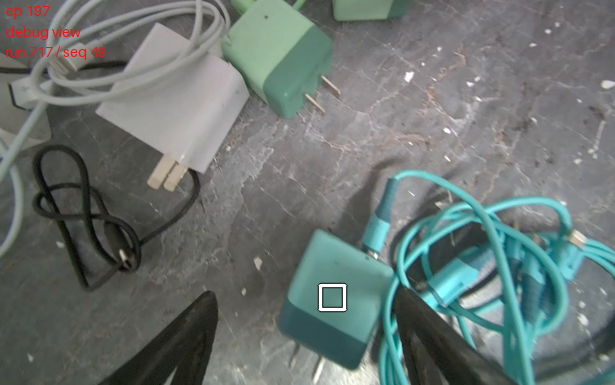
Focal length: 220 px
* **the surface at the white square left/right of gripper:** Right.
